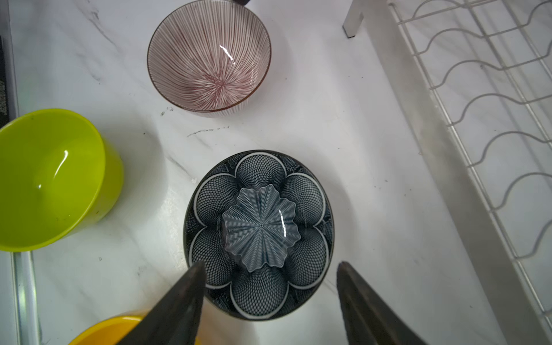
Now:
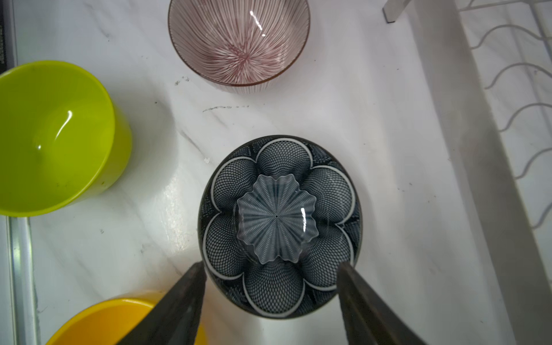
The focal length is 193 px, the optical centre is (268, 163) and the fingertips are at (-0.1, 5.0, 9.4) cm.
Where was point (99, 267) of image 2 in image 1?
[99, 292]
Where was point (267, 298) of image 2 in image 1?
[253, 302]
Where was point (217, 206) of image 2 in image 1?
[201, 221]
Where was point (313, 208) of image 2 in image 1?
[294, 213]
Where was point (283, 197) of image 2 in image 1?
[266, 206]
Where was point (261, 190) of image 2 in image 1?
[245, 203]
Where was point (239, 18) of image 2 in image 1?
[212, 51]
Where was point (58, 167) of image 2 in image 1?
[57, 202]
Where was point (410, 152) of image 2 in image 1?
[382, 151]
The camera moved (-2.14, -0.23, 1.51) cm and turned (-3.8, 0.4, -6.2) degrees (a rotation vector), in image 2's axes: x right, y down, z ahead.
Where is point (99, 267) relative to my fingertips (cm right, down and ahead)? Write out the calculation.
Same point in image 1: (99, 292)
Lens distortion: small
With the camera's turn undone = (99, 292) rotated by (3.8, -0.4, 6.2) degrees = (91, 257)
Shift in y = 257 - 267 = -10 px
Pixels from centre = 257 - 163 = 94 px
Depth = (focal length * move down - pixels from centre * move ahead) / shift = (193 * (-0.23) - 94 * 1.51) / (-10) = (-44.39 - 141.94) / (-10) = -186.33 / (-10) = 18.6 cm
Right of the camera ~ -16.3 cm
Down from the camera ~ 9.4 cm
Offset = (right, down, depth) - fingertips = (-16.3, 9.4, 18.6) - (-0.1, 5.0, 9.4) = (-16.2, 4.4, 9.2) cm
Would closing now pinch that exact spot? no
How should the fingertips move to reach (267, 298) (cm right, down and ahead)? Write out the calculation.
Same point in image 1: (253, 302)
Lens distortion: small
With the camera's turn undone = (253, 302) rotated by (3.8, -0.4, 6.2) degrees = (239, 281)
Shift in x = 239 - 267 = -28 px
Pixels from centre = 239 - 268 = -29 px
Depth = (focal length * move right - pixels from centre * move ahead) / shift = (193 * (-2.14) - (-29) * 1.51) / (-28) = (-413.02 - (-43.79)) / (-28) = -369.23 / (-28) = 13.2 cm
Right of the camera ~ -0.1 cm
Down from the camera ~ 8.7 cm
Offset = (right, down, depth) - fingertips = (-0.1, 8.7, 13.2) - (-0.1, 5.0, 9.4) = (0.0, 3.7, 3.8) cm
Would closing now pinch that exact spot? no
